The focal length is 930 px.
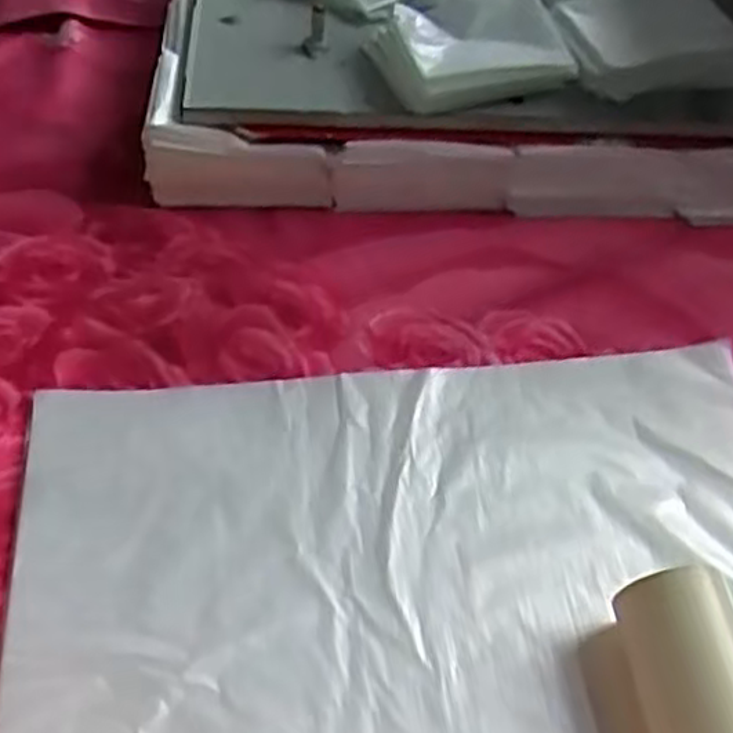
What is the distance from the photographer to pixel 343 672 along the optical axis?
0.32 metres

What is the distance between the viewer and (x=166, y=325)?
401mm

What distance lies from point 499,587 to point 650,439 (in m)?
0.10

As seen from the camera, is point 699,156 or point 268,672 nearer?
point 268,672

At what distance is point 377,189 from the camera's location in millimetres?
457

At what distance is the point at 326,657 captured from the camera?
1.066 ft

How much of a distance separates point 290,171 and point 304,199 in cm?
1.7

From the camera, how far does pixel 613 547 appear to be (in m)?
0.36

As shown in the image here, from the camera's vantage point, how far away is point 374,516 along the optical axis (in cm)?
36.1

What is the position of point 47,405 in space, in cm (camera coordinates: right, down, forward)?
(-13.0, 1.6, 37.8)

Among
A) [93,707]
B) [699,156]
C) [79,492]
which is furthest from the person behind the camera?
[699,156]

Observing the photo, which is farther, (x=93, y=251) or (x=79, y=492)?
(x=93, y=251)

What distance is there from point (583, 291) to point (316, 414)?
5.67 inches

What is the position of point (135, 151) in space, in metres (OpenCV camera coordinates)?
(-0.115, -0.108, 0.464)

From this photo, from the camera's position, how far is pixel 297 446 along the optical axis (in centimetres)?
37.5

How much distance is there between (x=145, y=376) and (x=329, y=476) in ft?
0.30

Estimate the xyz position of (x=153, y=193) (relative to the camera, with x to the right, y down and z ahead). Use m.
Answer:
(-0.104, -0.084, 0.453)

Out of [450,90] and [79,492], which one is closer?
[79,492]

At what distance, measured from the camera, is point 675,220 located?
1.562 ft

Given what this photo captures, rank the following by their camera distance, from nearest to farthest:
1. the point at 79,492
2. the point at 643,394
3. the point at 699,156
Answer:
1. the point at 79,492
2. the point at 643,394
3. the point at 699,156

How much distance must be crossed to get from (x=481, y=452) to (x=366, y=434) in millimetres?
47

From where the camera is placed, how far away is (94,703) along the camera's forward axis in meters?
0.31

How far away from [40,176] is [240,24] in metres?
0.13
